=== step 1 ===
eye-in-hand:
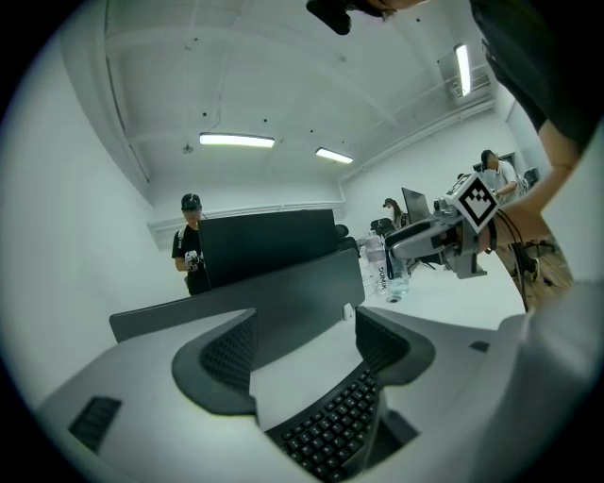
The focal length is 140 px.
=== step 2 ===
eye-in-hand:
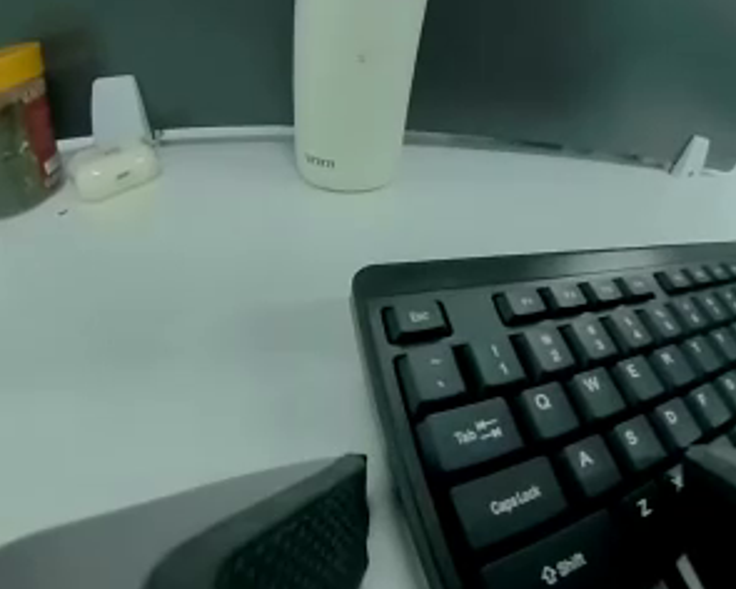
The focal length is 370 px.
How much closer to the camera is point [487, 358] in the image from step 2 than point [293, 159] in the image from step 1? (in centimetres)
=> 334
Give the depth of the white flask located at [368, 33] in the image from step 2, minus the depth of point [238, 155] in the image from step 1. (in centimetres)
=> -257
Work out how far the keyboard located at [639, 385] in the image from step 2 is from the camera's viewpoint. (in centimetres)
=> 8
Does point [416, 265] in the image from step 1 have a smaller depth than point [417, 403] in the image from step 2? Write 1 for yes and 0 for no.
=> 0
